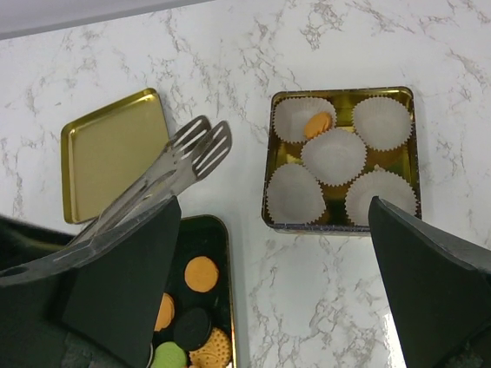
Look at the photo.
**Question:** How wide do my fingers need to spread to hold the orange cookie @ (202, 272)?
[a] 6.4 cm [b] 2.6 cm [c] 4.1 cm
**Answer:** c

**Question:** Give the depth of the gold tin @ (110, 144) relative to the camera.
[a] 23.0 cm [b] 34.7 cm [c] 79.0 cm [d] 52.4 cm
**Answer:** d

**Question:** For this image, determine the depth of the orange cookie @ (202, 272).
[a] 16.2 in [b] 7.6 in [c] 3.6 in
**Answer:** a

